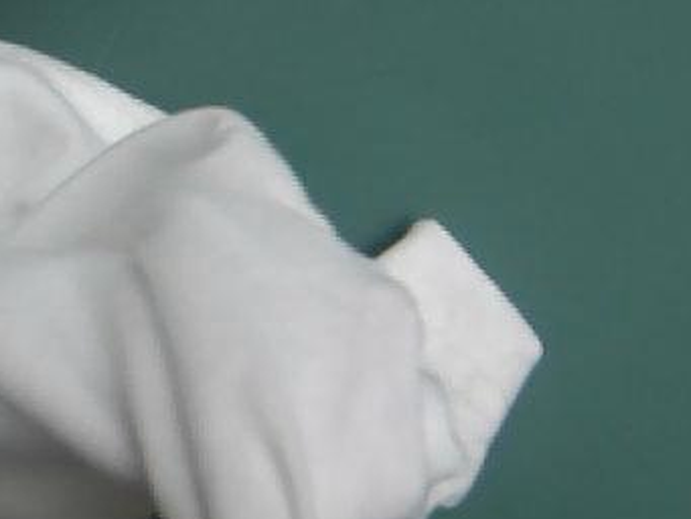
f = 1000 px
estimated depth of pixel column 262, row 11 ... 19 cm
spatial distance pixel column 25, row 108 to pixel column 608, row 128 ... 11 cm
point-to-point distance pixel column 497, row 236–pixel column 375, row 447 ... 10 cm
distance camera to pixel column 25, row 108 ... 16 cm
pixel column 608, row 128 observed depth ... 20 cm
depth of pixel column 497, row 236 ... 20 cm
